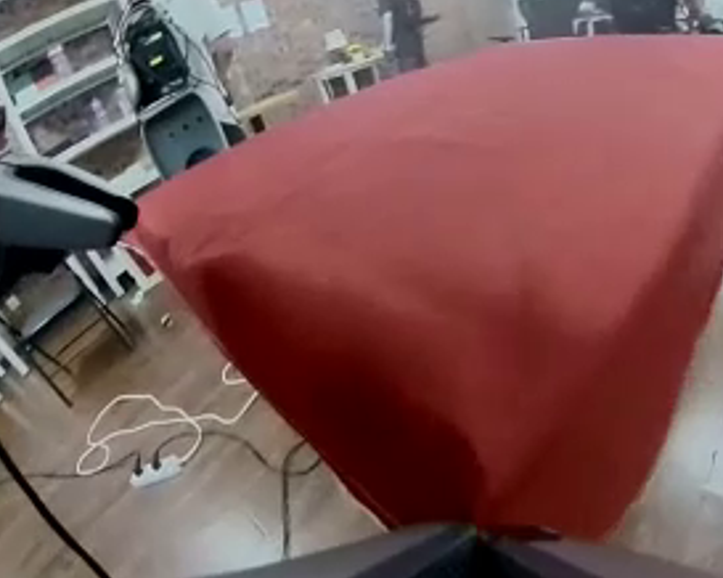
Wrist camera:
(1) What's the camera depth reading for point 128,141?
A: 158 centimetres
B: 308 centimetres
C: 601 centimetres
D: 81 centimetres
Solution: B: 308 centimetres
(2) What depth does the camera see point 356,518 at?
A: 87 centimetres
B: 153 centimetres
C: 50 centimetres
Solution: A: 87 centimetres
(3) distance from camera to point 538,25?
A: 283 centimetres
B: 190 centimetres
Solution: A: 283 centimetres
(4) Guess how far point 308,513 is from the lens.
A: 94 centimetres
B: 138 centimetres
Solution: A: 94 centimetres
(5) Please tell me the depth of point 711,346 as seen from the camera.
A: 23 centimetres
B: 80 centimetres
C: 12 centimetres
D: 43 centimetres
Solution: B: 80 centimetres
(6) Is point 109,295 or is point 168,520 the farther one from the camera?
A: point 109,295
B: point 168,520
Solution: A: point 109,295
